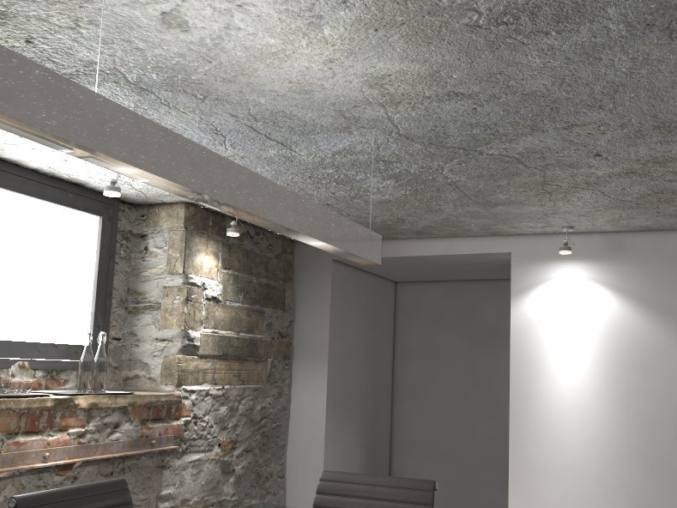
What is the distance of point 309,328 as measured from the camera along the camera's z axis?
18.0ft

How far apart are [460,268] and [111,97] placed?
355 cm

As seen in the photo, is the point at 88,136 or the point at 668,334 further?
the point at 668,334

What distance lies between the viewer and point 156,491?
404 cm

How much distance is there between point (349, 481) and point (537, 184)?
5.54 feet

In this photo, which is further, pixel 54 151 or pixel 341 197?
pixel 341 197

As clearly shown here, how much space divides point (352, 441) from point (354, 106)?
361 cm

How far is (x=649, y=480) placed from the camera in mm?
4420

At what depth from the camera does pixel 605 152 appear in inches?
121

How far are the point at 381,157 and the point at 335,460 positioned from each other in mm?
2868

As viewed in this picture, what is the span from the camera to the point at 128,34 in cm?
220

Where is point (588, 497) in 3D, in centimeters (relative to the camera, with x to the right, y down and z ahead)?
(152, 148, 454)

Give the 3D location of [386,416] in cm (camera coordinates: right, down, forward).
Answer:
(41, 138, 643)

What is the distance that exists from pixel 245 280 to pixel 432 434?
2.42 meters

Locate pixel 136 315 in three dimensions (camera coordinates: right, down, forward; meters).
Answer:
(-1.16, 0.35, 4.42)

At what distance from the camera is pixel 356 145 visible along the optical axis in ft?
10.3

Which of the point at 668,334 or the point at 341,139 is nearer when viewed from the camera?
the point at 341,139

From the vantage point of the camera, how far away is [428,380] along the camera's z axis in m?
6.46

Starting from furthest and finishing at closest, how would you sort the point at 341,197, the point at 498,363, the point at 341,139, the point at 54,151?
the point at 498,363 > the point at 341,197 > the point at 54,151 > the point at 341,139

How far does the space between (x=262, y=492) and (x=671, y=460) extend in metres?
2.59

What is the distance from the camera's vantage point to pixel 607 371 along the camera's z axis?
4.61 meters

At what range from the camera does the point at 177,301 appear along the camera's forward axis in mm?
4351

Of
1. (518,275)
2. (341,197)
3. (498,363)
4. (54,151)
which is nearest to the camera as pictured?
(54,151)
